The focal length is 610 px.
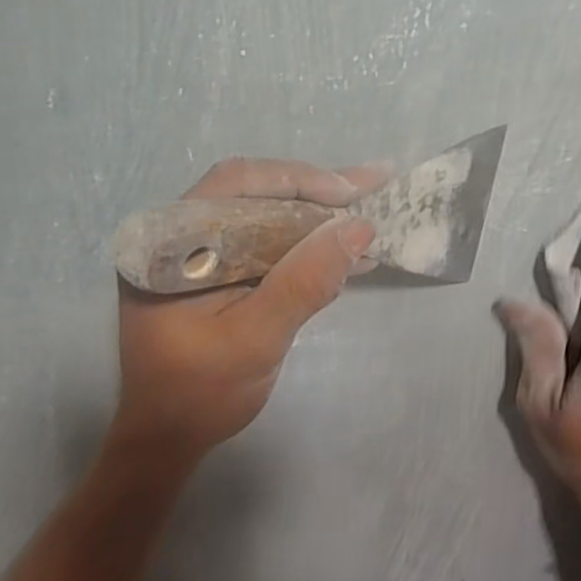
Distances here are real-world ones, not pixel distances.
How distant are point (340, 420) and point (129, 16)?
0.725ft

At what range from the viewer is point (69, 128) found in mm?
284

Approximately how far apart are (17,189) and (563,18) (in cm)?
25.6

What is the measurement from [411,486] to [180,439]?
173 mm

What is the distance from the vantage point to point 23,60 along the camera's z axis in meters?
0.28

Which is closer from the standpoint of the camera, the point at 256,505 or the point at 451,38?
the point at 451,38

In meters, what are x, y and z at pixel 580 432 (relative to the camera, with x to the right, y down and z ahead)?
(0.128, 0.062, 0.269)

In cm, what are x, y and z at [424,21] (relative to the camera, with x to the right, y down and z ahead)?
(5.6, -11.2, 25.4)

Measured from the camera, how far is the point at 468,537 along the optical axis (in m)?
0.35

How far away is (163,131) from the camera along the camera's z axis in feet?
0.92

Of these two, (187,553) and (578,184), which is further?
(187,553)

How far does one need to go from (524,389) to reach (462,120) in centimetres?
12.8

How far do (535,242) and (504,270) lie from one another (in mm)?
19

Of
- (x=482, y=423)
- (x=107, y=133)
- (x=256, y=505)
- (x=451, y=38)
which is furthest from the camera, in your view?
(x=256, y=505)

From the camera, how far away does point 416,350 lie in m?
0.31

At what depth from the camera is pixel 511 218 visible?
11.07 inches

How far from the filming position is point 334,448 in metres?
0.34

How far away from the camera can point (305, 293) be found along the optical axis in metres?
0.19

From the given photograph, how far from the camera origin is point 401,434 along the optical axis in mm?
328

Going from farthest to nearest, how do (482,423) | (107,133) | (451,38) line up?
(482,423)
(107,133)
(451,38)

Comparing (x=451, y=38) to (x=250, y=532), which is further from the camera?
(x=250, y=532)

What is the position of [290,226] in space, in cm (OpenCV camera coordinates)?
(0.0, -2.0, 19.2)

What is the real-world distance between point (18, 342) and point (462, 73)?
26.0 cm
